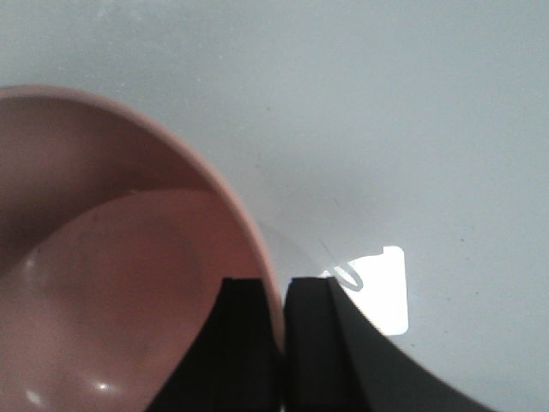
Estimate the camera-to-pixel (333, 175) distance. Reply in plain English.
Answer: About 19.5 cm from the camera.
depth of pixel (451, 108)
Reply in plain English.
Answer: 19.6 cm, roughly.
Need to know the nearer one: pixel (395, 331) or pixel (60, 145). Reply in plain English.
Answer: I'd say pixel (60, 145).
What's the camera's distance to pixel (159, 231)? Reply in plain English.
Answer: I'd say 16.7 cm.
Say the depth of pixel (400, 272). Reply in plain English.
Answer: That's 19.9 cm.
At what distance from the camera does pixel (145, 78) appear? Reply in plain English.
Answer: Roughly 19.1 cm from the viewpoint.
